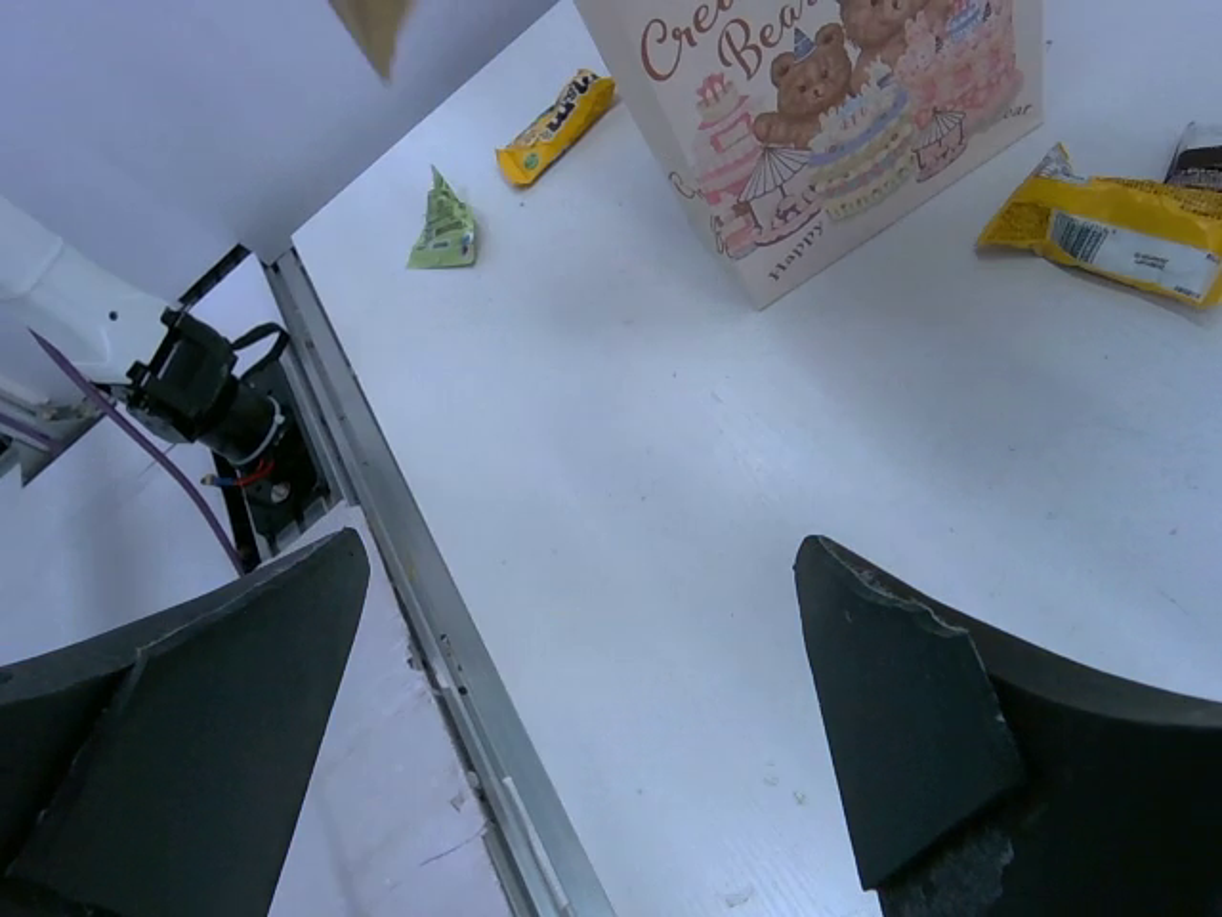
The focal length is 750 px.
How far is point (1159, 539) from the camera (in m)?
0.33
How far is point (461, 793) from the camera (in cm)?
42.1
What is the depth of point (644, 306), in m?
0.54
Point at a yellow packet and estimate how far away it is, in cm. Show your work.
Pixel: (1142, 234)
Edge pixels: (1099, 274), (1124, 180)
Size in pixels = √((1124 - 1099)² + (274 - 180)²) = 97 px
Actual size ≈ 4.7 cm
Distance = focal length · actual size / size in pixels = 750 · 4.7 / 97 = 36.3 cm
